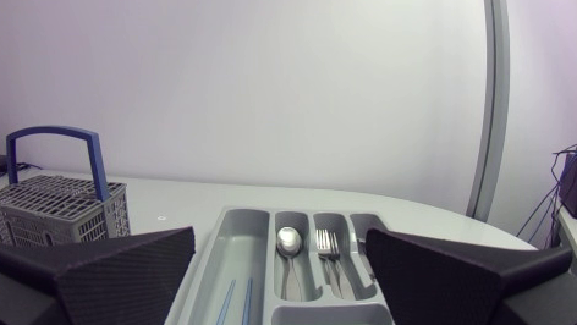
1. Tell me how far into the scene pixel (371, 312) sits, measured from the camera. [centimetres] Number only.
26.5
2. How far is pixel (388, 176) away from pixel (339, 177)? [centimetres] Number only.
16.1
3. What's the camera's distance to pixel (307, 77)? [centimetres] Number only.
76.0
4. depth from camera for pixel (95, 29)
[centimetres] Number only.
68.3
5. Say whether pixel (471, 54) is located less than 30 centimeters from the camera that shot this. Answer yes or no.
no
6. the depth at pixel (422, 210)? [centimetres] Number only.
65.9
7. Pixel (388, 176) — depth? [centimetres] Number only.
83.8
